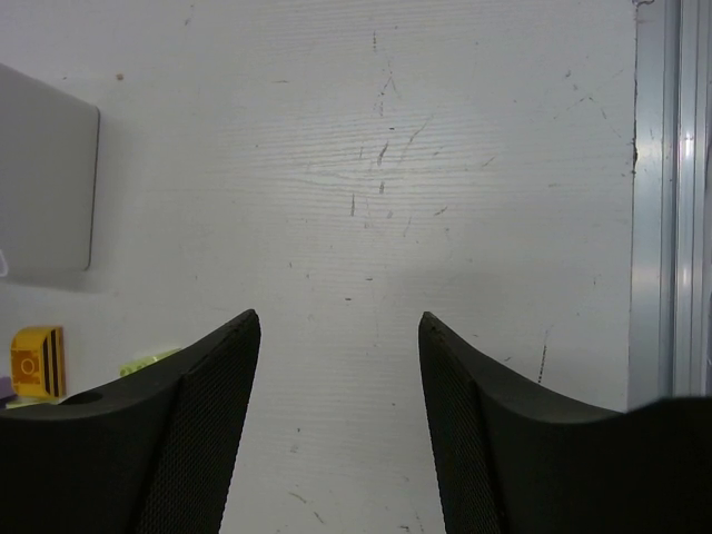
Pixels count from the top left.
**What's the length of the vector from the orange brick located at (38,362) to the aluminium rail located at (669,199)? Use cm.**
49.3 cm

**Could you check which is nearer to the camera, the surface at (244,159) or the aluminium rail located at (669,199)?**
the aluminium rail located at (669,199)

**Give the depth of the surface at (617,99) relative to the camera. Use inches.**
11.1 in

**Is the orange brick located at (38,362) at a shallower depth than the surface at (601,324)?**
no

